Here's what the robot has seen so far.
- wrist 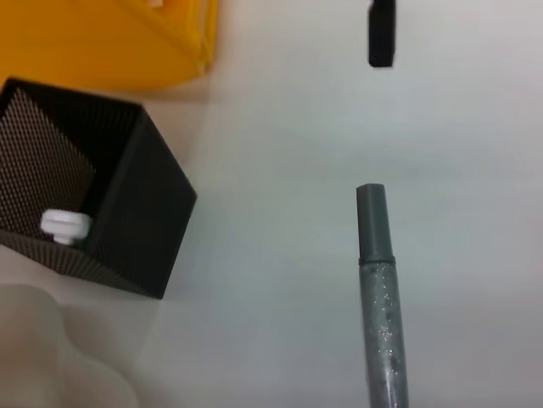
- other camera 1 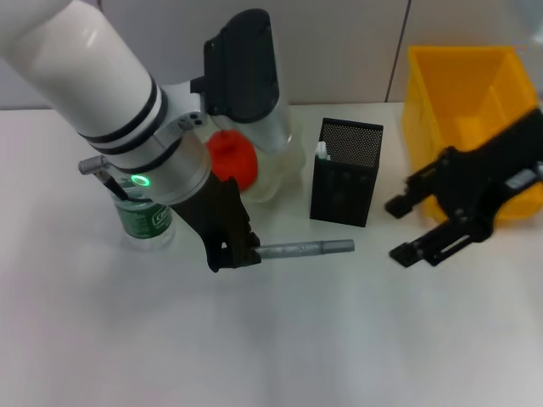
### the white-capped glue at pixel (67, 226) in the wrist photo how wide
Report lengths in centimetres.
1.8 cm.

